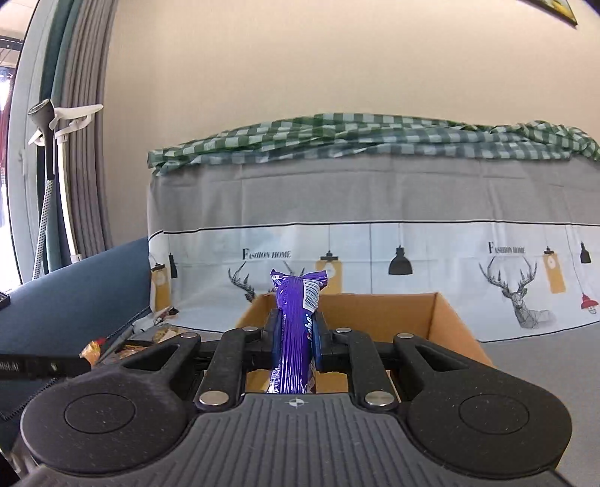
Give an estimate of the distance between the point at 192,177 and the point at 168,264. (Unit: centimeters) 24.6 centimeters.
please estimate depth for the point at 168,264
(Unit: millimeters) 655 millimeters.
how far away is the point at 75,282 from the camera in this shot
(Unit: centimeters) 41.4 centimeters.
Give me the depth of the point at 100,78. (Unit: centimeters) 80.3 centimeters.
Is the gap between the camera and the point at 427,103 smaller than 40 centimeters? No.
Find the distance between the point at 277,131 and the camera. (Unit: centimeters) 69.9 centimeters.
